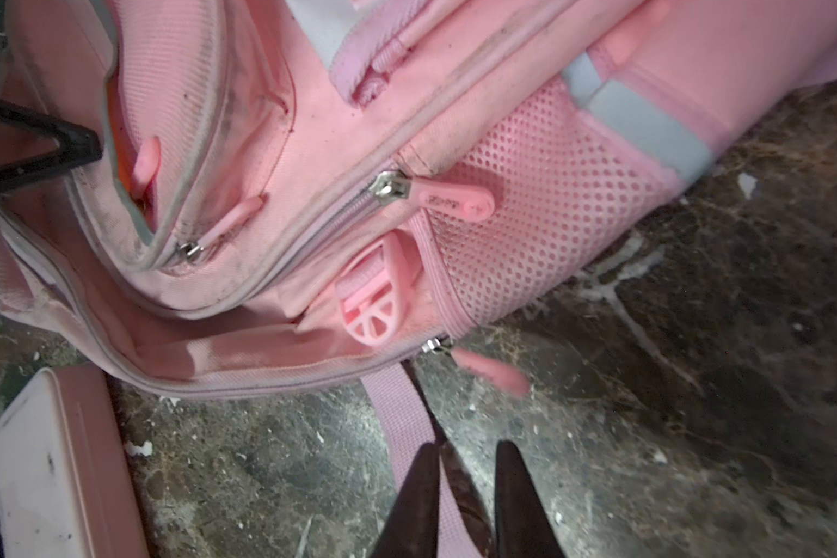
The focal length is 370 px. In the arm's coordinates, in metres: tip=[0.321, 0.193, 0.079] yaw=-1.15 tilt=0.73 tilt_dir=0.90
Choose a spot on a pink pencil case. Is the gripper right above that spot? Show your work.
Pink pencil case: pixel (67, 506)
Spot straight below the gripper: (517, 406)
Error right in the picture ≈ -0.264 m
Error up in the picture ≈ -0.067 m
Picture right, in the arm's axes = (cos(yaw), sin(yaw)) = (cos(-1.15), sin(-1.15)) = (0.408, -0.913)
Picture up, in the arm's axes = (-sin(yaw), cos(yaw)) = (0.913, 0.408)
Move = error right × picture right + error up × picture up = -0.264 × (0.408, -0.913) + (-0.067) × (0.913, 0.408) = (-0.169, 0.214) m
New position = tip + move = (0.321, 0.193) + (-0.169, 0.214) = (0.152, 0.407) m
Distance to move = √((-0.169)² + 0.214²) = 0.273 m
Lined up (within 0.02 m)? 0.273 ≥ 0.02, so no
